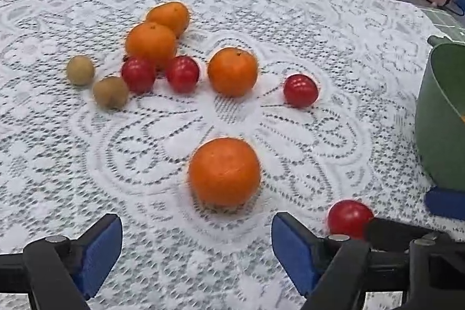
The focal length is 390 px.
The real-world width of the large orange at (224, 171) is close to 47 mm.
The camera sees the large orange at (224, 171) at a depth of 244 mm.
